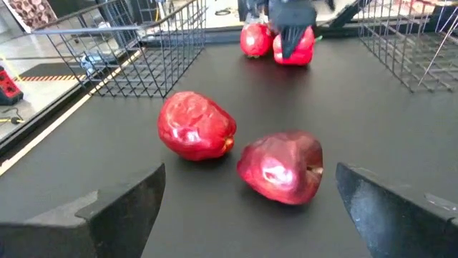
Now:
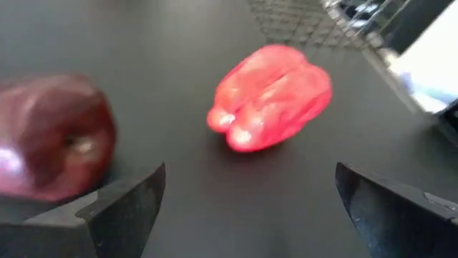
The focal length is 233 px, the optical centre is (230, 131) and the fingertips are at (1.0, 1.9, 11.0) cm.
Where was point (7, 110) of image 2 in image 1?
[284, 150]
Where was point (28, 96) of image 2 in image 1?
[292, 143]
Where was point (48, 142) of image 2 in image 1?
[304, 167]
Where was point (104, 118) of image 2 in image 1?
[321, 156]
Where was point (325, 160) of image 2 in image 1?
out of view
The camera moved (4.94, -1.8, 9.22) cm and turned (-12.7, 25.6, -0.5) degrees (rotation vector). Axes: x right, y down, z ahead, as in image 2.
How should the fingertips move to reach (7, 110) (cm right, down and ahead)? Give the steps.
In image 1: (284, 150)
Lens distortion: small
Corrected for the turn = (284, 150) rotated by (12.7, -25.6, 0.5) degrees = (178, 97)
Shift in x = 178 - 7 = 171 px
Pixels from centre = 178 - 230 = -52 px
Depth = (focal length * move right - pixels from centre * move ahead) / shift = (233 * 4.94 - (-52) * 9.22) / 171 = (1151.02 - (-479.44)) / 171 = 1630.46 / 171 = 9.5 cm
Right of the camera ≈ -9.3 cm
Down from the camera ≈ -0.8 cm
Offset = (right, down, depth) - fingertips = (-9.3, -0.8, 9.5) - (1.0, 1.9, 11.0) = (-10.3, -2.7, -1.5) cm
Between the fingers? no
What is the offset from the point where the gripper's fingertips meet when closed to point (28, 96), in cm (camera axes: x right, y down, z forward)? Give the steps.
In image 1: (292, 143)
Lens distortion: small
Corrected for the turn = (292, 143) rotated by (12.7, -25.6, 0.5) degrees = (186, 90)
Shift in x = 186 - 28 = 158 px
Pixels from centre = 186 - 230 = -44 px
Depth = (focal length * move right - pixels from centre * move ahead) / shift = (233 * 4.94 - (-44) * 9.22) / 158 = (1151.02 - (-405.68)) / 158 = 1556.7 / 158 = 9.9 cm
Right of the camera = (x - centre x) * depth / focal length = (28 - 230) * 9.9 / 233 = -8.6 cm
Down from the camera = (y - centre y) * depth / focal length = (96 - 131) * 9.9 / 233 = -1.5 cm
Offset = (right, down, depth) - fingertips = (-8.6, -1.5, 9.9) - (1.0, 1.9, 11.0) = (-9.6, -3.4, -1.1) cm
Between the fingers? no
